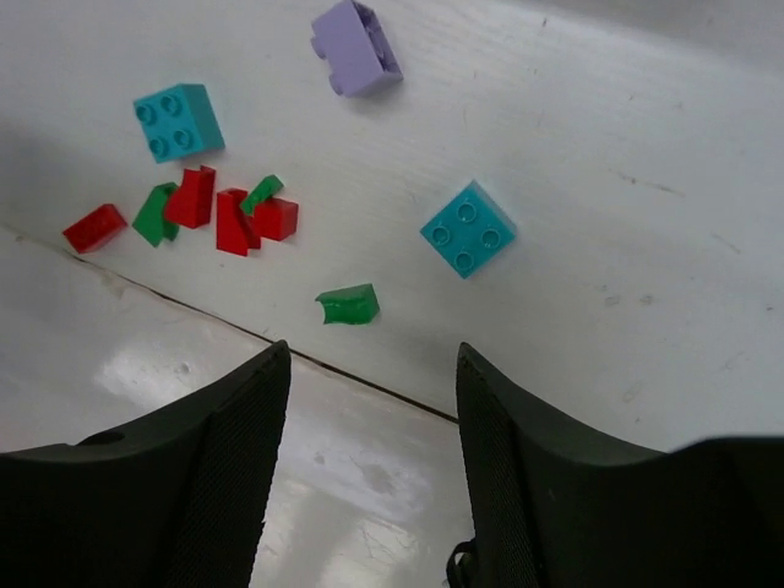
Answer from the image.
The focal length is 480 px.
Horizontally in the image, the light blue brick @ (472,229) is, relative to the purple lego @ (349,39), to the right.
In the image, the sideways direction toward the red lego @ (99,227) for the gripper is left.
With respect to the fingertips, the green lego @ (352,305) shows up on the left side of the frame.
